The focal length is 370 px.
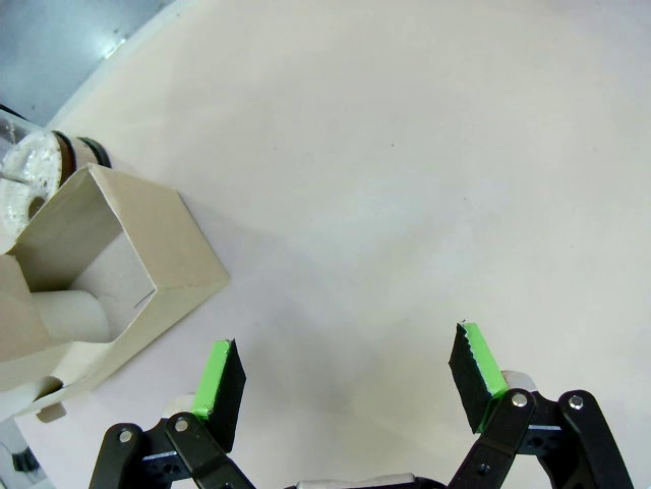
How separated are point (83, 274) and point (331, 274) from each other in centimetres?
21.2

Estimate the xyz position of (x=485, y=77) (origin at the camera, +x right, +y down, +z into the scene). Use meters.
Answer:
(0.118, -0.126, 0.233)

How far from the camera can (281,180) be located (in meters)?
0.249

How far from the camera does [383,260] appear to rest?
0.237 m

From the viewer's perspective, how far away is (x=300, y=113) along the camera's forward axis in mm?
250

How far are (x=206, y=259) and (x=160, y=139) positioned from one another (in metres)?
0.112

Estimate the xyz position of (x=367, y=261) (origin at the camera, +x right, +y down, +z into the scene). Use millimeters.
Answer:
(27, 7, 238)

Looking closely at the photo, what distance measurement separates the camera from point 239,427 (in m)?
0.243

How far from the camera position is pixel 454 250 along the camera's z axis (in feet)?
0.757

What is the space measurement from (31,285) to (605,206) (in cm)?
44.0

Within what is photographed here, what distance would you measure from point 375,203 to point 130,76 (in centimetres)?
24.5

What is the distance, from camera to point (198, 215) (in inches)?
10.10

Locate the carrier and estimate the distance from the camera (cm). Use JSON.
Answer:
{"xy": [122, 256], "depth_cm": 26.4}

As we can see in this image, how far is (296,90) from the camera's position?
25.2 centimetres

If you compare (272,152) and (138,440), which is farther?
(272,152)

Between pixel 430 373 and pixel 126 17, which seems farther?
pixel 126 17

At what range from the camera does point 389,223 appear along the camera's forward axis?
0.779ft

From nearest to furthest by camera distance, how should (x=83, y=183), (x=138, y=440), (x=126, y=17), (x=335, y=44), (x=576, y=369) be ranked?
(x=138, y=440), (x=83, y=183), (x=576, y=369), (x=335, y=44), (x=126, y=17)
